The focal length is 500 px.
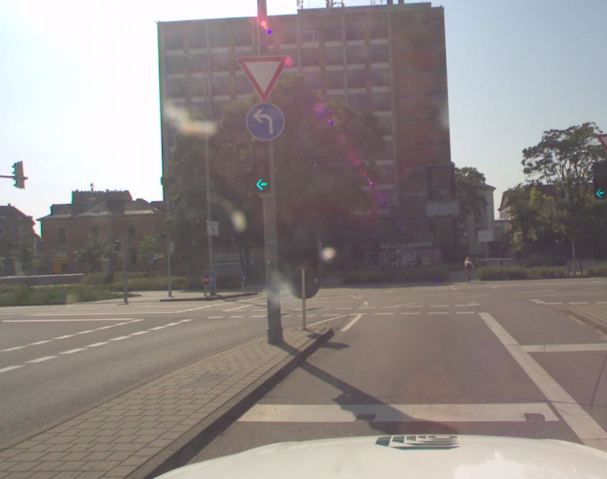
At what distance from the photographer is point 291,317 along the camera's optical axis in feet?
43.0

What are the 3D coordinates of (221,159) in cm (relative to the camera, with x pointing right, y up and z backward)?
(-678, 704, -4755)

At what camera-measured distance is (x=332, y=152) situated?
4712 cm

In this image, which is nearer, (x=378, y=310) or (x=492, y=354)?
(x=492, y=354)

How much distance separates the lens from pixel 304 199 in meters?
47.0

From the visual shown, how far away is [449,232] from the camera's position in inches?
2286

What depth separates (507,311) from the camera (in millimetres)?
11222

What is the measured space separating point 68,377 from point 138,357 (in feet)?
4.03

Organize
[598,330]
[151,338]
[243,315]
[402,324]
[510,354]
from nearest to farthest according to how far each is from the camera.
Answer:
[510,354]
[598,330]
[402,324]
[151,338]
[243,315]

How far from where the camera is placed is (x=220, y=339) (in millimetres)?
9966

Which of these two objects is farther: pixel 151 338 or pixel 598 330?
pixel 151 338

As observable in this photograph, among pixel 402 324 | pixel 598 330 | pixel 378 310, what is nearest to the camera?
pixel 598 330

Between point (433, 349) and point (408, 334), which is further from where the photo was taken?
point (408, 334)

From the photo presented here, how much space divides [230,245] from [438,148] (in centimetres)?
3462

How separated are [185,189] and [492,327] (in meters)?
42.7

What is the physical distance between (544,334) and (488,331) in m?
1.05

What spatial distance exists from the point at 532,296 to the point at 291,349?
1009cm

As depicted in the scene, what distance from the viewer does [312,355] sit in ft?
24.5

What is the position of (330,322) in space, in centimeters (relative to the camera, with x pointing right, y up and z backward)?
(69, -185, -1142)

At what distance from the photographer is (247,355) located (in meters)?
7.62

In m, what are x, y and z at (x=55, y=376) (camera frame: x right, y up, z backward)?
(-3.29, -1.87, -7.78)

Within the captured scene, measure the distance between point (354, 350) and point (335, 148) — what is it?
4071cm

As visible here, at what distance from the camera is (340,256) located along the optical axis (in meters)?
54.7
